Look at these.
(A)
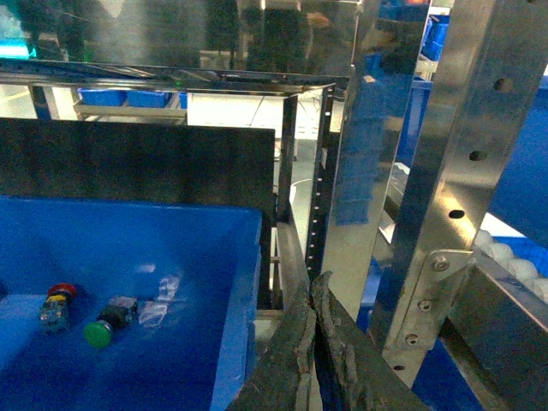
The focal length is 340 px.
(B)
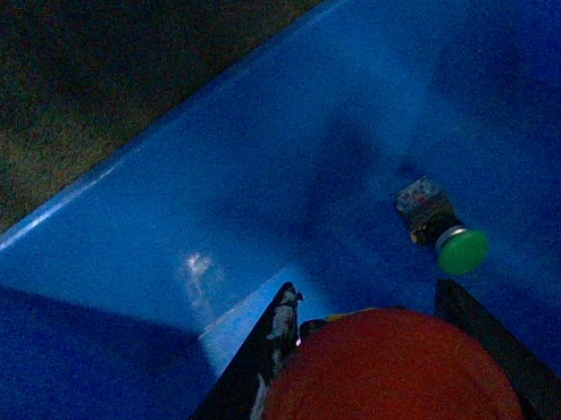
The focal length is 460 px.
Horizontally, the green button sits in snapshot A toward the left.
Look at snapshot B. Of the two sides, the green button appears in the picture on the right.
